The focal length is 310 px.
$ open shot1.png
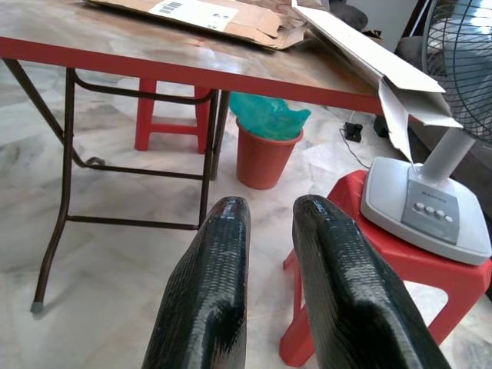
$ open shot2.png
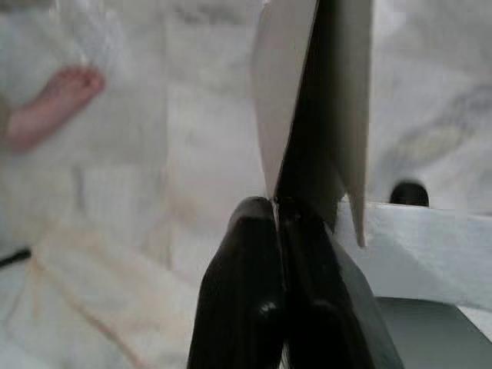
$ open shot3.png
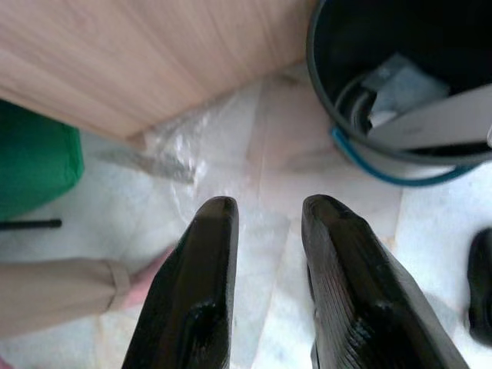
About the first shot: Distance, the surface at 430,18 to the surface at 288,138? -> Best guess: 75 centimeters.
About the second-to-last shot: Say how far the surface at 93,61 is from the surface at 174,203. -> About 35 centimeters, straight-line.
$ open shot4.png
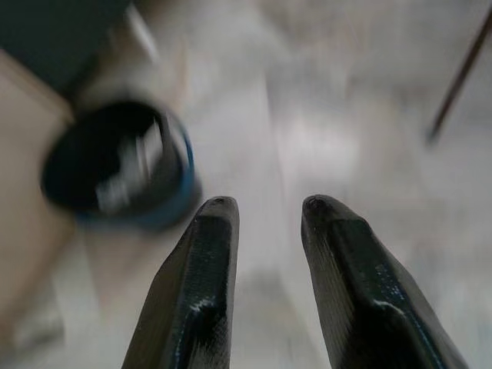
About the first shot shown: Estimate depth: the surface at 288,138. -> Depth: 117 centimeters.
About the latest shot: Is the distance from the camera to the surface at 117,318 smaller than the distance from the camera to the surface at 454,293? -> No
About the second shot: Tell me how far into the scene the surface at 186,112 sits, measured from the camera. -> Approximately 65 centimeters.
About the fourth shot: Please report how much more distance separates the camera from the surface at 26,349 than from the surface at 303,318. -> It's 15 centimeters deeper.
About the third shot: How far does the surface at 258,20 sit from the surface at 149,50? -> I'd say 16 centimeters.
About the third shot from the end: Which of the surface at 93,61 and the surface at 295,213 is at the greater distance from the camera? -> My answer is the surface at 93,61.
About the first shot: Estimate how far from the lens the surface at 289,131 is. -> It's roughly 116 centimeters from the lens.
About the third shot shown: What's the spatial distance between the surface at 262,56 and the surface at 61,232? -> Roughly 70 centimeters in a straight line.
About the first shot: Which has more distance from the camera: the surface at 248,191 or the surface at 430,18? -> It would be the surface at 248,191.
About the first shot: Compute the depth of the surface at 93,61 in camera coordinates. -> Depth: 30 centimeters.
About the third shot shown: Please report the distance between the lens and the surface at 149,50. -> Roughly 43 centimeters from the viewpoint.
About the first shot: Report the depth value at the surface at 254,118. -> The surface at 254,118 sits about 115 centimeters away.
